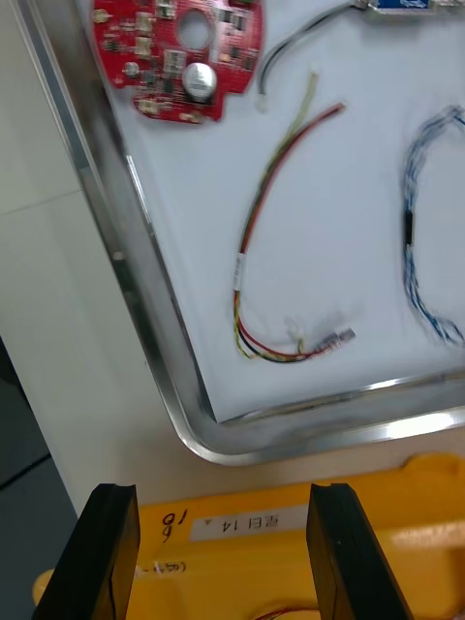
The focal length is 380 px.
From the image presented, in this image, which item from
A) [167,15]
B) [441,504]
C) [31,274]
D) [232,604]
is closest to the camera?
[167,15]

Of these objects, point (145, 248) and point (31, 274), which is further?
point (31, 274)

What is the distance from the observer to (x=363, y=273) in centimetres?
23.1

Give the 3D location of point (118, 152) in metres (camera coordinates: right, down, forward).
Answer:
(-0.062, -0.092, 0.223)

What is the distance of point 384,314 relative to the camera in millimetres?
236

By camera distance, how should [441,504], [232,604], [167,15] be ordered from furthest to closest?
[232,604], [441,504], [167,15]

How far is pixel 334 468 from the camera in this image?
0.897ft

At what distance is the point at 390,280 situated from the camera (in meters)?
0.23

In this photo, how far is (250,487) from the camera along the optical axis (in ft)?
0.94

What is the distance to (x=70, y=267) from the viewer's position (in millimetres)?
257

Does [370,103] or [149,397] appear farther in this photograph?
[149,397]

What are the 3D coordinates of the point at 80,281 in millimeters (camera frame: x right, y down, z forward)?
(-97, -19, 259)

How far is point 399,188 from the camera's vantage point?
8.49 inches

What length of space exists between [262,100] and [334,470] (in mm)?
248

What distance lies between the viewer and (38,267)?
26.0 centimetres

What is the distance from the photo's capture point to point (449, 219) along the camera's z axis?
0.712 feet

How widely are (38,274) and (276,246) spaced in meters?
0.16

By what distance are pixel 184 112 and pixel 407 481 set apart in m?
0.27

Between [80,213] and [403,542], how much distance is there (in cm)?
26.8

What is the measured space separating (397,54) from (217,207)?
0.406 ft

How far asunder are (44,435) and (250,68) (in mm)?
295

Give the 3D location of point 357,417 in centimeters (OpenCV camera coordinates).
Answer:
(8.4, 6.7, 23.9)

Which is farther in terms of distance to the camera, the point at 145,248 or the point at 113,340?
the point at 113,340
